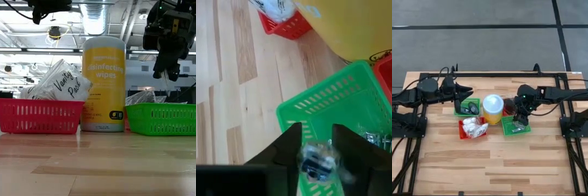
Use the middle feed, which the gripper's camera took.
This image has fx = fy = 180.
### aligned with the green basket at pixel (344, 103) within 40 mm?
no

### How far does the hand need to go straight ahead to be even with the green basket at pixel (344, 103) in millimetres?
113

